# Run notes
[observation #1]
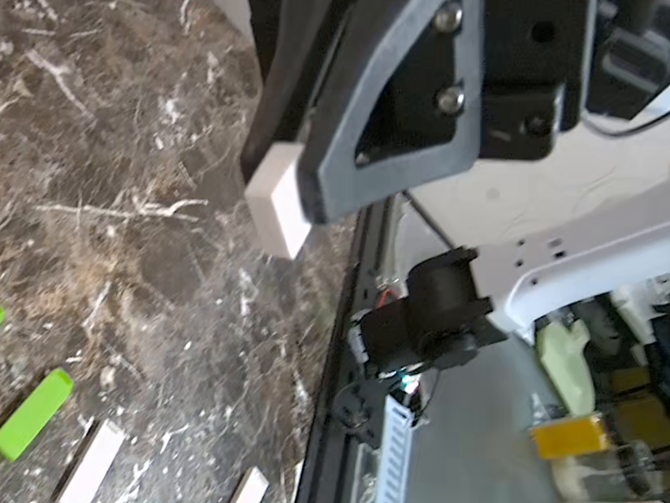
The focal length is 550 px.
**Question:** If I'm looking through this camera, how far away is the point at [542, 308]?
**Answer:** 0.502 m.

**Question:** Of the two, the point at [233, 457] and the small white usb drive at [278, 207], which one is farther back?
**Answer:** The point at [233, 457].

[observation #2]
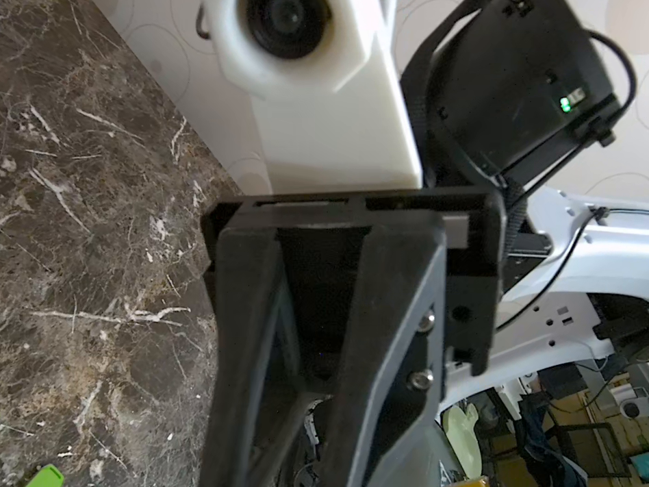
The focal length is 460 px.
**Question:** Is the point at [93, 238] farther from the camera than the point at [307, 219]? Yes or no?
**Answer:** Yes.

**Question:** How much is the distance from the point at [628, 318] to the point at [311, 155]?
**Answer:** 0.391 m.

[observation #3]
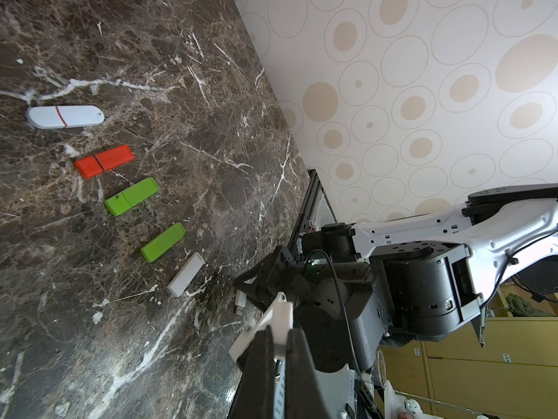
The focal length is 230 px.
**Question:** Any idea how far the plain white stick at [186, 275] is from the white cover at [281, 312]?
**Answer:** 0.236 m.

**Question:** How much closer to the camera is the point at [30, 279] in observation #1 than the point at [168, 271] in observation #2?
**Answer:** 0.161 m.

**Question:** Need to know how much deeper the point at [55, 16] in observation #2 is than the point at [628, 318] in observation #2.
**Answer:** 0.120 m.

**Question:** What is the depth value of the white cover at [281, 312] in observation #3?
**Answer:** 0.096 m.

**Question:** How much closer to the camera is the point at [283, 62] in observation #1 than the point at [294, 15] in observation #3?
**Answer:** 0.461 m.

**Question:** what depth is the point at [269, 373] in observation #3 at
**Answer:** 0.070 m.

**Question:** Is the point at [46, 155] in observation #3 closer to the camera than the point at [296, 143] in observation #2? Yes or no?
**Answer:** No.

